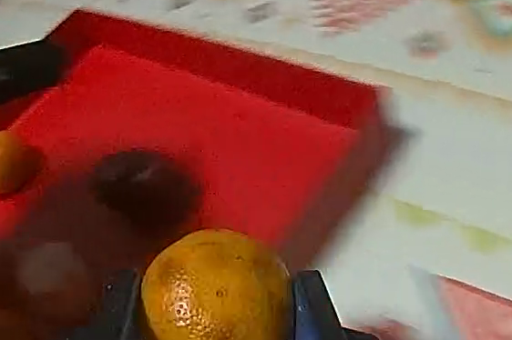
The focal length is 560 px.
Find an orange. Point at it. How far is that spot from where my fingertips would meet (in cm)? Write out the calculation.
Where the fingertips would meet: pixel (214, 292), depth ≈ 12.9 cm
Orange: pixel (216, 293), depth ≈ 10.5 cm
Ahead = object depth − fingertip depth = 10.5 − 12.9 = -2.4 cm
Right of the fingertips ≈ 0.0 cm
Down from the fingertips ≈ -0.7 cm
Distance = √(ahead² + right² + down²) = √((-2.4)² + 0.0² + (-0.7)²) = 2.5 cm
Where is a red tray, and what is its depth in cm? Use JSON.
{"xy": [281, 145], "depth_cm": 26.3}
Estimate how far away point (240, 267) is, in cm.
11.0
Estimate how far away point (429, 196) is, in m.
0.219
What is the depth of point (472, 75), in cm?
25.3
